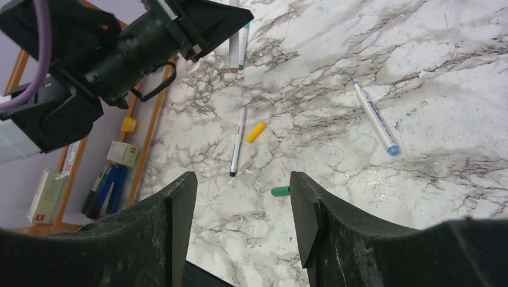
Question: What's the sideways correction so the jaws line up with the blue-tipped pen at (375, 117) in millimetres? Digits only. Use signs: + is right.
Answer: +152

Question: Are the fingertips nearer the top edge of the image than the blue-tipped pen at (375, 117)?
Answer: no

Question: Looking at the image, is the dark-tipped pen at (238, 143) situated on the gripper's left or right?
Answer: left

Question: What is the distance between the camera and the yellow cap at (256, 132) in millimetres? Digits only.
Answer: 433

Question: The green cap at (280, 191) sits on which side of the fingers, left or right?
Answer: right

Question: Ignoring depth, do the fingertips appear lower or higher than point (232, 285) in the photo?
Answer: higher

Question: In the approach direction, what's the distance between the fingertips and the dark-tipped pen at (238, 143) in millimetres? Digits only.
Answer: 214

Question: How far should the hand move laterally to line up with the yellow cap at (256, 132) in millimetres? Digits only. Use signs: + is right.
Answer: +10

